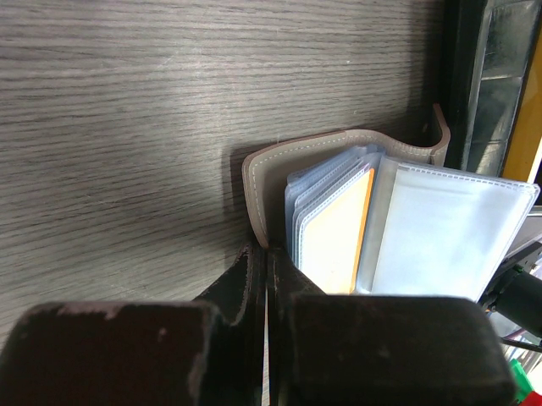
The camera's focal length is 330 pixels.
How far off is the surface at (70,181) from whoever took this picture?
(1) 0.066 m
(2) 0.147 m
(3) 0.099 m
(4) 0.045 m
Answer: (3) 0.099 m
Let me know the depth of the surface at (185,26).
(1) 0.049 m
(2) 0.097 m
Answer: (2) 0.097 m
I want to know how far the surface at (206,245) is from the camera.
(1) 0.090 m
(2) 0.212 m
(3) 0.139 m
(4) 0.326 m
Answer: (3) 0.139 m
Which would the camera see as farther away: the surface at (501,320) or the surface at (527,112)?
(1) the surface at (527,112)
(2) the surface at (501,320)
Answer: (2) the surface at (501,320)
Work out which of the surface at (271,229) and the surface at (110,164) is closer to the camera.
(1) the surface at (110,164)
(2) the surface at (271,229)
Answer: (1) the surface at (110,164)
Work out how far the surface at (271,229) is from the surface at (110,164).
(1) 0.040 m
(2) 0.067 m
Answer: (2) 0.067 m
